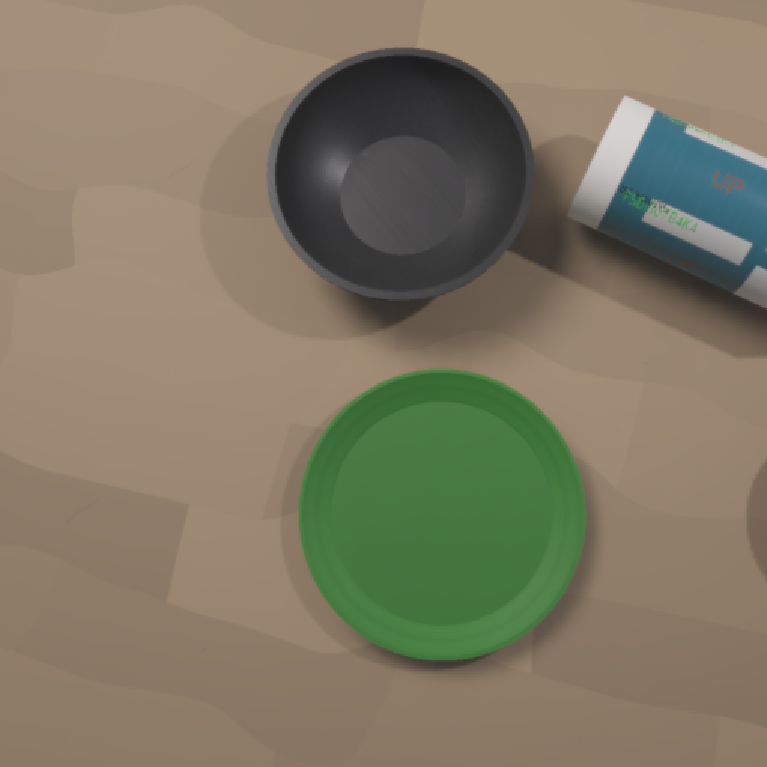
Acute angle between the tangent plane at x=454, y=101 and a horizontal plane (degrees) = 47
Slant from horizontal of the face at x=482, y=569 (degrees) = 0
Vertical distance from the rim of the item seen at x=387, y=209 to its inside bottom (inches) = 1.2
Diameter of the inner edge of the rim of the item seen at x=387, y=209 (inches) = 4.6
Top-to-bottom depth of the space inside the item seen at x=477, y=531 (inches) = 0.3
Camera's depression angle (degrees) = 80
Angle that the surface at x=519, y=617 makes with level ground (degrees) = 31
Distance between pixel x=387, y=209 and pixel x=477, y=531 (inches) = 6.4
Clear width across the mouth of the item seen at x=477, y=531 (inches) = 5.0
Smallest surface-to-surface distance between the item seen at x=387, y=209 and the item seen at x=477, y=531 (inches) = 1.4
